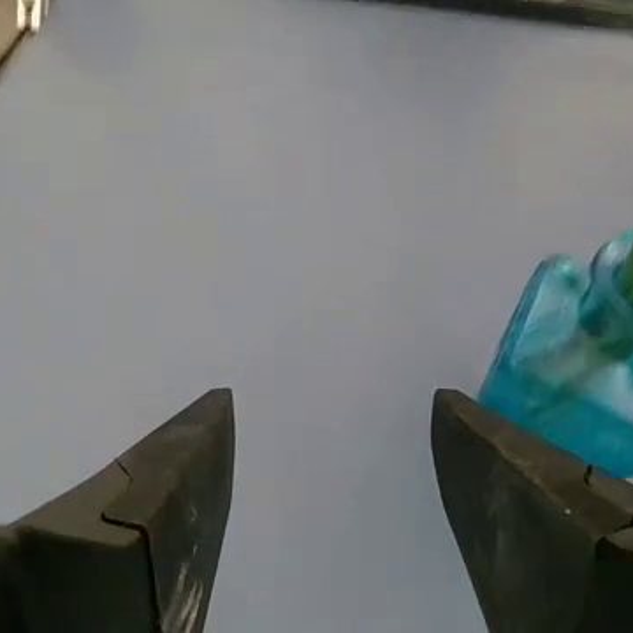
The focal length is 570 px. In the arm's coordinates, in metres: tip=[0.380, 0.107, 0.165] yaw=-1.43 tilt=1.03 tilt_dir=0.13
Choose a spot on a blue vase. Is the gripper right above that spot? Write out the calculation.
Blue vase: at (593, 380)
Going straight down, the gripper lands at: (298, 602)
Error right in the picture ≈ 0.097 m
Error up in the picture ≈ 0.050 m
Picture right, in the arm's axes = (cos(yaw), sin(yaw)) = (cos(-1.43), sin(-1.43)) = (0.140, -0.990)
Picture up, in the arm's axes = (-sin(yaw), cos(yaw)) = (0.990, 0.140)
Move = error right × picture right + error up × picture up = 0.097 × (0.140, -0.990) + 0.050 × (0.990, 0.140) = (0.063, -0.089) m
New position = tip + move = (0.380, 0.107) + (0.063, -0.089) = (0.443, 0.018) m
Distance to move = √(0.063² + (-0.089)²) = 0.109 m
Lined up (within 0.02 m)? 0.109 ≥ 0.02, so no
